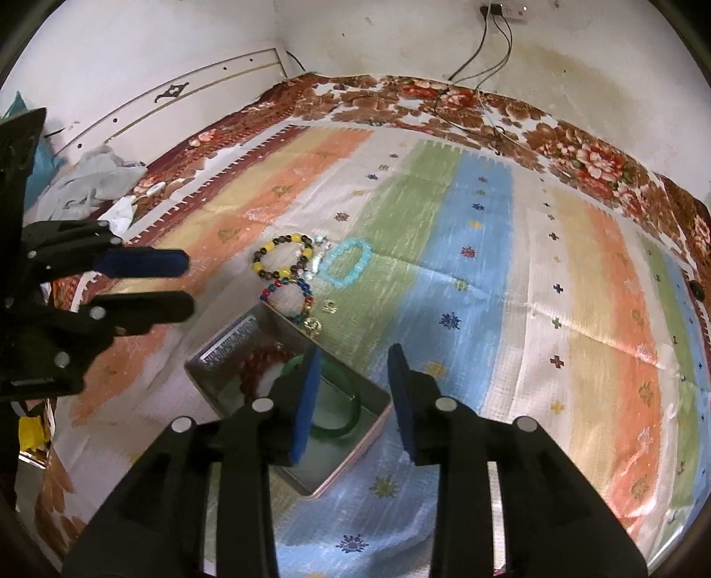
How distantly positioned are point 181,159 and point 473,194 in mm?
739

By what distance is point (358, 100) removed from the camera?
0.75 m

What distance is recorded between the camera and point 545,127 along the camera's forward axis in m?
0.60

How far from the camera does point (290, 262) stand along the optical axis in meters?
0.34

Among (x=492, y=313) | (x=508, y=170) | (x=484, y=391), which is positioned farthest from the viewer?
(x=508, y=170)

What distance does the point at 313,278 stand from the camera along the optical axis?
0.32 metres

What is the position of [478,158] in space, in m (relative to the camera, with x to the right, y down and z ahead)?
(0.277, -0.292, 0.523)

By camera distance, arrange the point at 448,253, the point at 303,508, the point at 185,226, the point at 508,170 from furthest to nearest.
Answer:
the point at 508,170, the point at 185,226, the point at 448,253, the point at 303,508

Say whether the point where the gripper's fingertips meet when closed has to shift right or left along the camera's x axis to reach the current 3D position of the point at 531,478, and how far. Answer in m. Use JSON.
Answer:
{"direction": "right", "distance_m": 0.043}

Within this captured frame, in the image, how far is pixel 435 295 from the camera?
30.0 cm

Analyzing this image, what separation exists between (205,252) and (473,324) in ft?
1.19

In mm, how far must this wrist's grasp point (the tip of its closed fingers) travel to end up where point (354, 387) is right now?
86

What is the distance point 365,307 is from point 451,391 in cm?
12.7

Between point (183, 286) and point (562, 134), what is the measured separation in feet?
3.38

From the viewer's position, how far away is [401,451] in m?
0.20

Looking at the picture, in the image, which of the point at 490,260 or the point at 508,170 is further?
the point at 508,170

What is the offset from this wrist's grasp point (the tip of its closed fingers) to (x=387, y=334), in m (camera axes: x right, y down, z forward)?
(0.031, 0.010, 0.145)

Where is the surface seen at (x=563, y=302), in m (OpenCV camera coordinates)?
(0.274, 0.019, 0.284)

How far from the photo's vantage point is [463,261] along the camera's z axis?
330mm

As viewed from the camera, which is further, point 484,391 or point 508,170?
point 508,170

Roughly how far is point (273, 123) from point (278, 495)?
868mm

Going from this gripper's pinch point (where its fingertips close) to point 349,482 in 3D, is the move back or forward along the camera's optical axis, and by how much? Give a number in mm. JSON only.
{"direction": "forward", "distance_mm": 51}

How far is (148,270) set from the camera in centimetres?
11.9

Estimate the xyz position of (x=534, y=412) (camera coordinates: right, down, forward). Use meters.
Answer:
(0.174, 0.121, 0.203)

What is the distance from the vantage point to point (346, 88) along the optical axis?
0.80 m

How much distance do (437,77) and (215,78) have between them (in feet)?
2.81

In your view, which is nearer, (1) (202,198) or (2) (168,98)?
(1) (202,198)
